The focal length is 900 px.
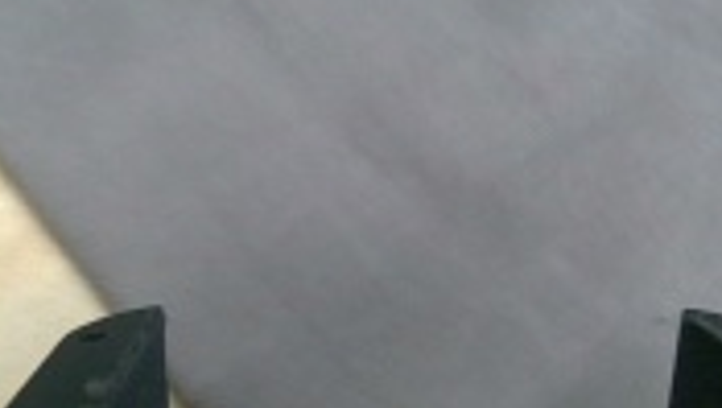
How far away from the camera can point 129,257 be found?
0.121 metres

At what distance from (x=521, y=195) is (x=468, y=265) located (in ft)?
0.050

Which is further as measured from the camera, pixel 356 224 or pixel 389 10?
pixel 389 10

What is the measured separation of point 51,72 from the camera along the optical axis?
137 millimetres

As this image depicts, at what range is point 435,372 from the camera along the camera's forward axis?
118 mm

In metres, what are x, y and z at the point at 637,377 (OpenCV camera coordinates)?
(0.038, 0.024, 0.121)

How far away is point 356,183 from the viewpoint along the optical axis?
13.3cm

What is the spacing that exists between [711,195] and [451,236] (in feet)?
0.139

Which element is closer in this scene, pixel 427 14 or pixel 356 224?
pixel 356 224

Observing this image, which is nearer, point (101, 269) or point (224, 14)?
point (101, 269)

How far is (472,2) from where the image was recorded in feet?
0.510

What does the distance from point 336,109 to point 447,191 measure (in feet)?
0.071

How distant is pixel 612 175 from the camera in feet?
0.458

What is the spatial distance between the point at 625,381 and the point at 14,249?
85 millimetres

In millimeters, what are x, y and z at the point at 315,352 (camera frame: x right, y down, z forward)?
(-6, 20, 117)

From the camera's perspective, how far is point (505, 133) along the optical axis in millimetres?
141

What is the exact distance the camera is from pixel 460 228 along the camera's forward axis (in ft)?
0.429
